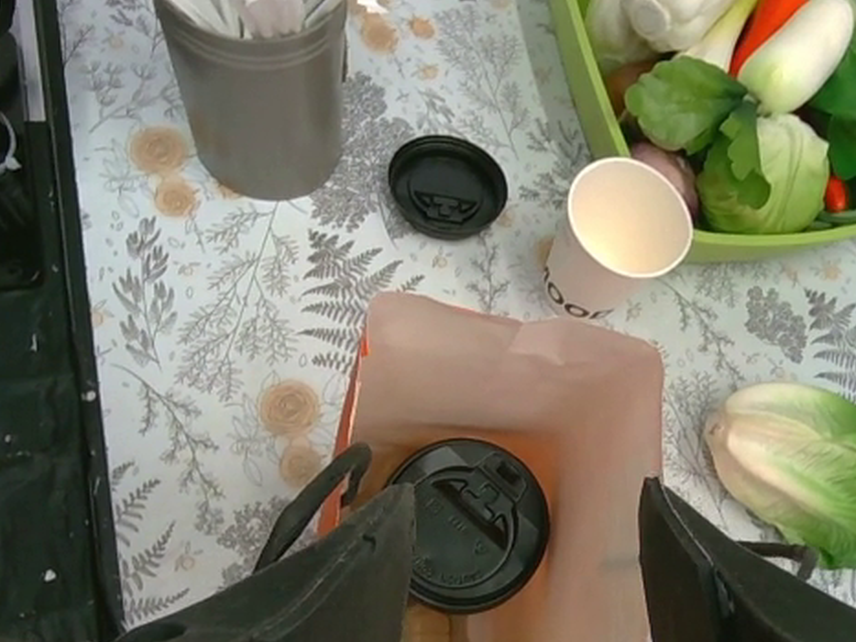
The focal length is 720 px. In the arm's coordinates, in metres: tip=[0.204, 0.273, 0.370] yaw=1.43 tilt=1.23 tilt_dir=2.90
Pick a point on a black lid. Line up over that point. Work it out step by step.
Black lid: pixel (482, 510)
Spot straight below the gripper: (389, 610)
Offset right in the image: about 0.034 m
Offset up in the image: about 0.041 m
Image right, in the arm's axes = (cos(yaw), sin(yaw)) = (cos(1.43), sin(1.43)) = (0.140, 0.990)
Image up, in the arm's axes = (-sin(yaw), cos(yaw)) = (-0.990, 0.140)
Move = offset right * image right + offset up * image up = 0.034 * (0.140, 0.990) + 0.041 * (-0.990, 0.140) = (-0.036, 0.039) m
Goal = tip + move = (0.204, 0.273) + (-0.036, 0.039) = (0.168, 0.312) m
Length of the move = sqrt((-0.036)^2 + 0.039^2) = 0.053 m
Lined up before moving (within 0.02 m)? 0.053 >= 0.02, so no
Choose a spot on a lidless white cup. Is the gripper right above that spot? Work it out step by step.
Lidless white cup: pixel (625, 235)
Spot straight below the gripper: (389, 610)
Offset right in the image: about 0.144 m
Offset up in the image: about 0.261 m
Image right, in the arm's axes = (cos(yaw), sin(yaw)) = (cos(1.43), sin(1.43)) = (0.140, 0.990)
Image up, in the arm's axes = (-sin(yaw), cos(yaw)) = (-0.990, 0.140)
Move = offset right * image right + offset up * image up = 0.144 * (0.140, 0.990) + 0.261 * (-0.990, 0.140) = (-0.238, 0.179) m
Goal = tip + move = (0.204, 0.273) + (-0.238, 0.179) = (-0.034, 0.452) m
Length of the move = sqrt((-0.238)^2 + 0.179^2) = 0.298 m
Lined up (within 0.02 m)? 0.298 >= 0.02, so no
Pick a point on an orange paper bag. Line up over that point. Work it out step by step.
Orange paper bag: pixel (563, 391)
Spot straight below the gripper: (389, 610)
Offset right in the image: about 0.052 m
Offset up in the image: about 0.080 m
Image right, in the arm's axes = (cos(yaw), sin(yaw)) = (cos(1.43), sin(1.43)) = (0.140, 0.990)
Image up, in the arm's axes = (-sin(yaw), cos(yaw)) = (-0.990, 0.140)
Move = offset right * image right + offset up * image up = 0.052 * (0.140, 0.990) + 0.080 * (-0.990, 0.140) = (-0.072, 0.063) m
Goal = tip + move = (0.204, 0.273) + (-0.072, 0.063) = (0.132, 0.336) m
Length of the move = sqrt((-0.072)^2 + 0.063^2) = 0.096 m
Lined up before moving (within 0.02 m)? 0.096 >= 0.02, so no
